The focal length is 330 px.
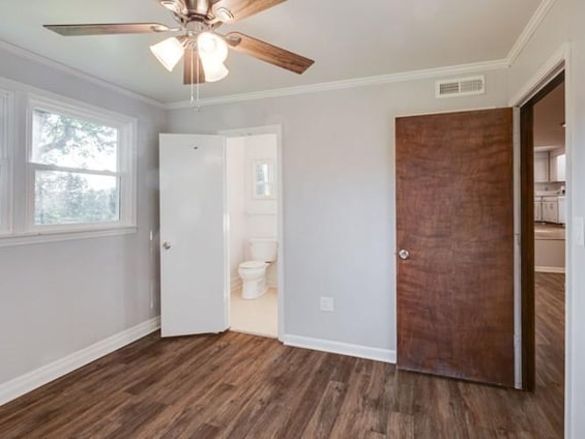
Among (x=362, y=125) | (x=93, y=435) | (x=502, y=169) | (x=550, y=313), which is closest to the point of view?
(x=93, y=435)

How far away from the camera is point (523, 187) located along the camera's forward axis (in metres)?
2.27

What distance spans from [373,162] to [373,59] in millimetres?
776

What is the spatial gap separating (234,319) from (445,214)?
2.47 metres

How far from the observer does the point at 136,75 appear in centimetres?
272

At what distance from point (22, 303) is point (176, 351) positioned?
1.21 m

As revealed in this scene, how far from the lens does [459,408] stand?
2.08m

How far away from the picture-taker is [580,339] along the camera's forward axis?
1432mm

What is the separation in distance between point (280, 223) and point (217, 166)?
86 centimetres

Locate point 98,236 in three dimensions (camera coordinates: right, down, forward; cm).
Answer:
(-166, 15, 285)

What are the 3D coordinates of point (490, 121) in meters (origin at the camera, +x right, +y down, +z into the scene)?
(1.38, -0.68, 2.28)

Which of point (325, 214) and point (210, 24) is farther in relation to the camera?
point (325, 214)

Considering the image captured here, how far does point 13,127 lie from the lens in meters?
2.28

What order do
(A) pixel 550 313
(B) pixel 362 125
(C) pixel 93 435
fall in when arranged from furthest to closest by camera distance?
1. (A) pixel 550 313
2. (B) pixel 362 125
3. (C) pixel 93 435

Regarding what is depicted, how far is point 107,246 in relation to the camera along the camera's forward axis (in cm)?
294

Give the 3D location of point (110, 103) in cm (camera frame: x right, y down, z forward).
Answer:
(-161, -103, 294)

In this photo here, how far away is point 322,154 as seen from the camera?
2912 millimetres

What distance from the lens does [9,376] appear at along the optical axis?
2245 mm

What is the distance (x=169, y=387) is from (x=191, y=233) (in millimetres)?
1392

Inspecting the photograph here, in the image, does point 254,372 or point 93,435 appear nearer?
point 93,435

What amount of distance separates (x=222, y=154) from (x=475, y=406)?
289 centimetres

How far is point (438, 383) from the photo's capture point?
7.81 feet

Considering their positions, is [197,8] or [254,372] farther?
[254,372]
